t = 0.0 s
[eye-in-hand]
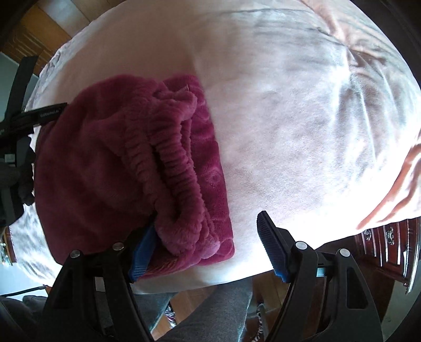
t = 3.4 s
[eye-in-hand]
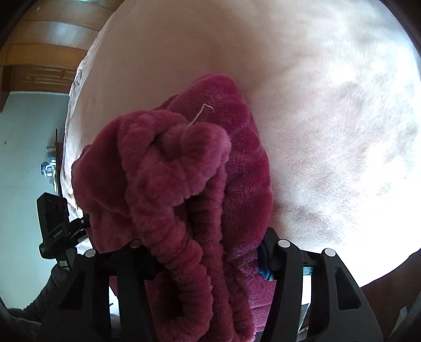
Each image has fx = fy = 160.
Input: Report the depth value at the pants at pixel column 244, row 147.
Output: around 8.5 cm
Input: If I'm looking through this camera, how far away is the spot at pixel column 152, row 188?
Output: around 6.1 cm
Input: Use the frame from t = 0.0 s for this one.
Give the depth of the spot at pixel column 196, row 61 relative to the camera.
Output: around 22.8 cm
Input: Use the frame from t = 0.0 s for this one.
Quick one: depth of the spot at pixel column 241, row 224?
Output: around 20.2 cm
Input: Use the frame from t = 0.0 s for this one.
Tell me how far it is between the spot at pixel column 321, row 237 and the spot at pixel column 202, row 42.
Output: around 38.7 cm
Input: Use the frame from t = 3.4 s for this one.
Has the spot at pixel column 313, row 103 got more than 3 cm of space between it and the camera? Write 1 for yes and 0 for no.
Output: 1
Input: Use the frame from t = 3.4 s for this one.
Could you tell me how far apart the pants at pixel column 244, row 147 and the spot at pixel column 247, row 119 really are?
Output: around 1.6 cm
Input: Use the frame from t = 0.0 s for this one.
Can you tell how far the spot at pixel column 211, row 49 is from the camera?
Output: around 22.7 cm
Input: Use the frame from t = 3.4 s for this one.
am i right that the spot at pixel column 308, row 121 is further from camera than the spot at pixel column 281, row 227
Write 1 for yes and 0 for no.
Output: 0
